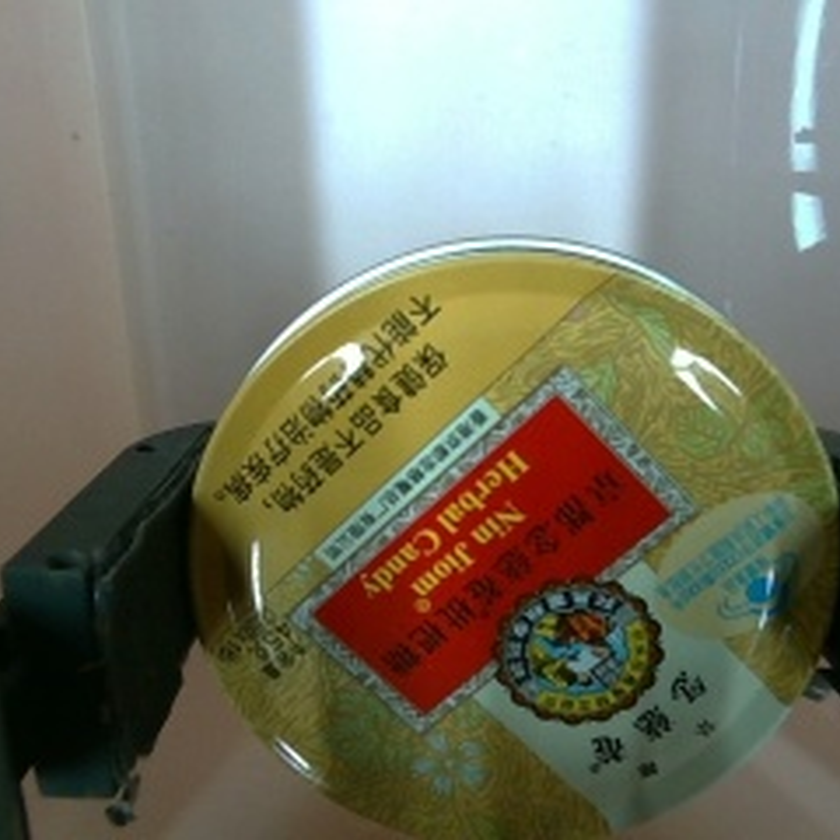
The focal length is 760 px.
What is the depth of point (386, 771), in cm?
7.8
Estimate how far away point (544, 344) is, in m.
0.068
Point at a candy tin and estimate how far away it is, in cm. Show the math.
Position in the image: (516, 502)
Opposite edges: (194, 539), (834, 539)
Size in the image = 834 - 194 = 640 px
Real size ≈ 6.1 cm
Distance = focal length × real size / size in the image = 760 × 6.1 / 640 = 7.2 cm
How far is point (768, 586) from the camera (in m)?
0.072
